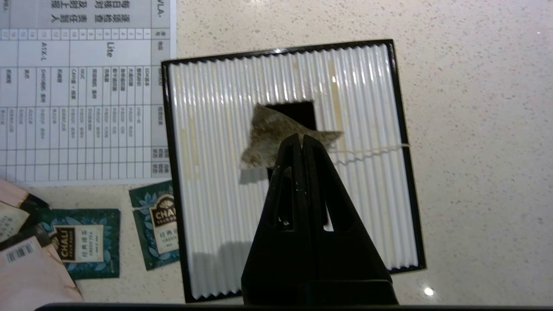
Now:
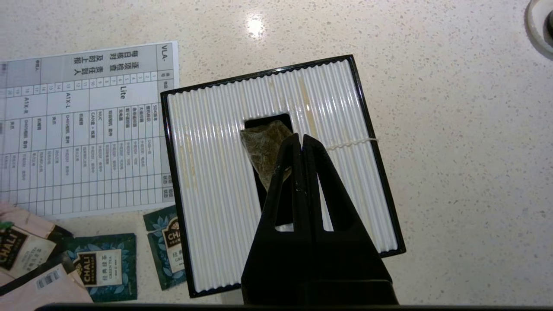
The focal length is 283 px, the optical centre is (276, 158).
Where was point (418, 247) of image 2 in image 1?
hidden
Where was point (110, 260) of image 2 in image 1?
[91, 236]
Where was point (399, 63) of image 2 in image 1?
[420, 49]
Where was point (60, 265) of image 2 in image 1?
[34, 238]
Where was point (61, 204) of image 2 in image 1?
[35, 171]
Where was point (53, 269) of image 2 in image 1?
[26, 241]
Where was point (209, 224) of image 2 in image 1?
[212, 223]
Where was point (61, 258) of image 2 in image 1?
[35, 231]
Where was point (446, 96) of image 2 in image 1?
[463, 90]
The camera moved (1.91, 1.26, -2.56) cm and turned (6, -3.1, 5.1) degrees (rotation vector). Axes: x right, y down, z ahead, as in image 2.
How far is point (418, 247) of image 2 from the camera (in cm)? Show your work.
In image 1: hidden, so can't triangulate
Depth ≈ 31.7 cm
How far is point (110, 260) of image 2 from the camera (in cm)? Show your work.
In image 1: (91, 236)
Lens distortion: small
Corrected for the turn = (91, 236) rotated by (-6, 3.1, -5.1) degrees = (115, 282)
Parallax in y = 282 − 260 = 22 px
Pixels from centre = 282 − 158 = 124 px
Depth = (focal length × move down − pixels from centre × move ahead) / parallax = (283 × 1.26 − 124 × (-2.56)) / 22 = (356.58 − (-317.44)) / 22 = 674.02 / 22 = 30.6 cm
